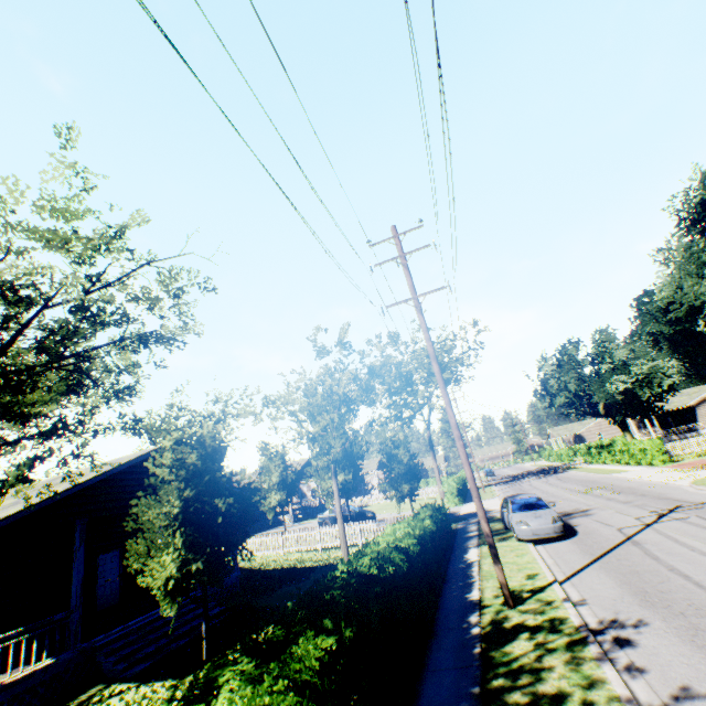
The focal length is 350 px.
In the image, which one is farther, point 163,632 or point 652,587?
point 163,632

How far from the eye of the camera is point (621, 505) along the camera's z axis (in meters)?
17.8

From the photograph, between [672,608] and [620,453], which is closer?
[672,608]

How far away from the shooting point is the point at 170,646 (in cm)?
1127

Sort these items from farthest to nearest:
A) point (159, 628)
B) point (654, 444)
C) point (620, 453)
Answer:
point (620, 453) → point (654, 444) → point (159, 628)

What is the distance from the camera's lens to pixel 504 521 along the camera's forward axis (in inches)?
675

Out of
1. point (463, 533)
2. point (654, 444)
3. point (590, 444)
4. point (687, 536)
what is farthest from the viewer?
point (590, 444)

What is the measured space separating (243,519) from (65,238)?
8.57 m

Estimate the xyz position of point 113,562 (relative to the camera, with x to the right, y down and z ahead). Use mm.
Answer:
(-11225, 9780, 16516)

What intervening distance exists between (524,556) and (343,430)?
1479 cm

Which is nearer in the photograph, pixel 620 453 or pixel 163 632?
pixel 163 632

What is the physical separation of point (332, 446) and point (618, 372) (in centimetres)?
3422

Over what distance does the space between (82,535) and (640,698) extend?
13.9 meters

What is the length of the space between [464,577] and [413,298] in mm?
9520

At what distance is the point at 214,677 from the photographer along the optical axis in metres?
3.91

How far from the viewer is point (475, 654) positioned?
23.0ft

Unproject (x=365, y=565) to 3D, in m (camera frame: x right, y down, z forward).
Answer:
(0.29, 4.90, 8.15)

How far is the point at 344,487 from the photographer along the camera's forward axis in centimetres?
2458

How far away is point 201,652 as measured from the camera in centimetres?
1056

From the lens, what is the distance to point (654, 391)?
1350 inches

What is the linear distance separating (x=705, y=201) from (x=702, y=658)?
79.1 metres

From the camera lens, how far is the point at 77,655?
396 inches

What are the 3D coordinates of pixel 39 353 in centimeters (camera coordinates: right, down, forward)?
(-486, 1, 546)
